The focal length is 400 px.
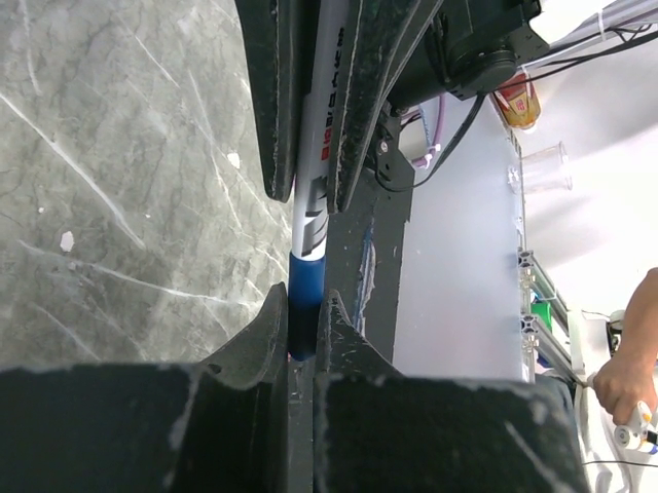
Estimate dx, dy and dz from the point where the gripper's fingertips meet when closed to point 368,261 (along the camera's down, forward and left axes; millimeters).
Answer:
(-8, 183, -39)

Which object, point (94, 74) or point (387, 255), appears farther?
point (387, 255)

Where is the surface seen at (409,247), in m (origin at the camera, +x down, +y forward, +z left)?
(-0.002, 0.393, -0.080)

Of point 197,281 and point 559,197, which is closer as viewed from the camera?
point 197,281

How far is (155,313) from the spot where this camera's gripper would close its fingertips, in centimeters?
8.8

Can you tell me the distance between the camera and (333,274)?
0.296 metres

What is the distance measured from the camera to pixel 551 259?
1.252 meters

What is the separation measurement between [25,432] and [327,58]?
0.078 meters

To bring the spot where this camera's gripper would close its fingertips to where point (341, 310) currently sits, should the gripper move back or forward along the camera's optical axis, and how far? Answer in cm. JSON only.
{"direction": "back", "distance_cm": 3.2}

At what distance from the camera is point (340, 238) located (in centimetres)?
31.0

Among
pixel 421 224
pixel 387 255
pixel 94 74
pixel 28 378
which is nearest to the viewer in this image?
pixel 28 378

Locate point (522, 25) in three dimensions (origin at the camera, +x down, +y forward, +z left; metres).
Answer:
(-0.156, 0.277, -0.136)

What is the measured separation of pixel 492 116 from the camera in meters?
0.735

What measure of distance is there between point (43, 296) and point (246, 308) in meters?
0.101

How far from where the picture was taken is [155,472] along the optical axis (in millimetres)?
37

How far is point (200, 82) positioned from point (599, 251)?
1.265 metres

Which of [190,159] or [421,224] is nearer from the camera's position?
[190,159]

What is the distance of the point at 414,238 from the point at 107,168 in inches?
11.45

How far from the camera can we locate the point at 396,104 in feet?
1.265

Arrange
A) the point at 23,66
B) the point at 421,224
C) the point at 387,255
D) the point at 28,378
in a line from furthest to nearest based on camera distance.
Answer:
the point at 421,224 > the point at 387,255 > the point at 23,66 > the point at 28,378

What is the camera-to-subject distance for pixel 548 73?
58.7 centimetres

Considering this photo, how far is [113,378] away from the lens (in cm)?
3.4

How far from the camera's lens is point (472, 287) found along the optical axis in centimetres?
50.9

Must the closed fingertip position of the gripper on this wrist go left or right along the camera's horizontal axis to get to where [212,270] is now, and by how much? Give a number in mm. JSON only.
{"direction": "left", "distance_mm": 57}

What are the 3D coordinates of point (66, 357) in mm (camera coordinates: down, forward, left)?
(44, 160, 105)

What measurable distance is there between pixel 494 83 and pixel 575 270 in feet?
3.710

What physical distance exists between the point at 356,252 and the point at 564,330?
73.6cm
